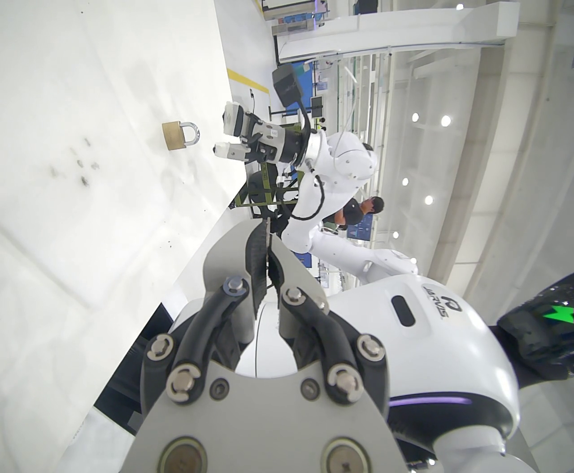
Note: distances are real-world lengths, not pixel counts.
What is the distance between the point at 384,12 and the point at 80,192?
595.3cm

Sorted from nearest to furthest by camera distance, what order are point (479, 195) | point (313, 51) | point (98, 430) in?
1. point (98, 430)
2. point (479, 195)
3. point (313, 51)

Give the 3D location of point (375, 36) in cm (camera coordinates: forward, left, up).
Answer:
(391.7, -203.5, 396.8)

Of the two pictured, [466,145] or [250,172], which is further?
[466,145]

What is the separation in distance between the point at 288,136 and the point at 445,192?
537.6 centimetres

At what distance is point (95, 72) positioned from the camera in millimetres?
235

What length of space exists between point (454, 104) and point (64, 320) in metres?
5.724

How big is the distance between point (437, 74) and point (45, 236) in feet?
19.772

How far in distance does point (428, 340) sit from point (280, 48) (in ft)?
20.636

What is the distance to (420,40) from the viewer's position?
3.638 meters

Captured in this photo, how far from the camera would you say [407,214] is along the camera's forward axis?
5334 mm

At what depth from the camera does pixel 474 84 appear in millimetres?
3377

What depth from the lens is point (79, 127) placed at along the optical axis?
0.219 meters

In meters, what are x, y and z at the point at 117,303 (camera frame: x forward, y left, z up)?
(0.269, 0.198, -0.083)

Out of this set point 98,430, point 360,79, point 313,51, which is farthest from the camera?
point 360,79

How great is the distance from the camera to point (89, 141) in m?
0.233

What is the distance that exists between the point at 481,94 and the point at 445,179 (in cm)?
156.2

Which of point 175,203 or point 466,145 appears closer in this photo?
point 175,203

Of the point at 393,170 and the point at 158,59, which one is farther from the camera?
the point at 393,170

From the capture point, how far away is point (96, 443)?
0.433 m

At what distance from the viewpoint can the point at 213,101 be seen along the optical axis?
562mm

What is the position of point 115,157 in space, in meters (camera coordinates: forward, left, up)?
(0.268, 0.202, 0.105)

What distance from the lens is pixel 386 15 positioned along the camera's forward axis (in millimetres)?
3704
